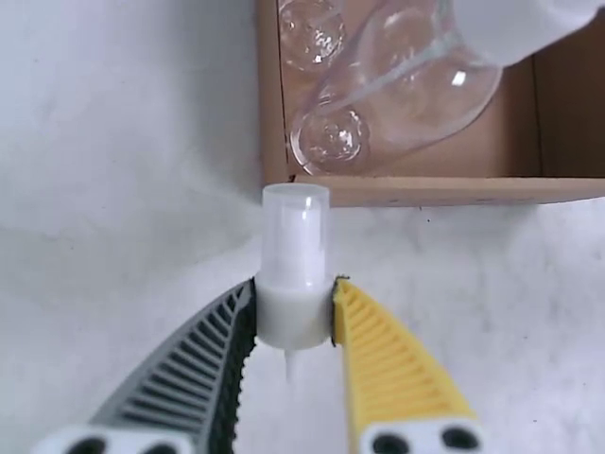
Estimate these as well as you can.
Operator: What's the camera depth reading for the point at (333, 426)?
Robot: Approximately 7.6 inches.
Operator: camera to the point at (46, 345) distance pls
Robot: Approximately 6.8 inches.
Operator: Estimate how far from the lens the point at (537, 366) is.
Robot: Approximately 8.8 inches.
Operator: Find the distance between the point at (537, 366) and the point at (185, 92).
Robot: Approximately 8.8 inches.
Operator: What is the distance between the camera and the point at (210, 230)?
Robot: Approximately 7.6 inches.
